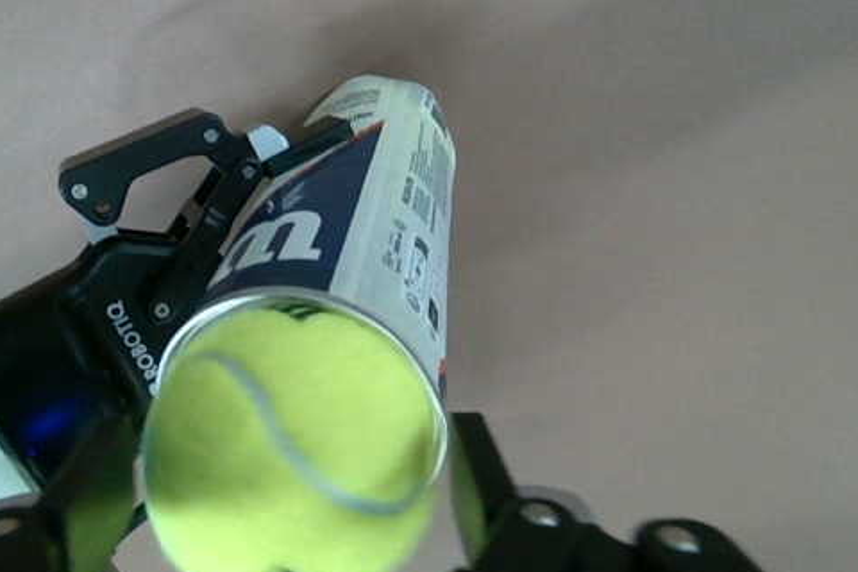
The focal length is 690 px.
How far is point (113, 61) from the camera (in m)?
0.373
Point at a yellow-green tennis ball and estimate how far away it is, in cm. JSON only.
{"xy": [290, 453], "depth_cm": 14.1}
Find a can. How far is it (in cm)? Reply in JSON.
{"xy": [345, 236], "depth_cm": 18.4}
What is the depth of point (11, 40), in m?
0.381
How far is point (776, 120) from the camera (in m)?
0.319
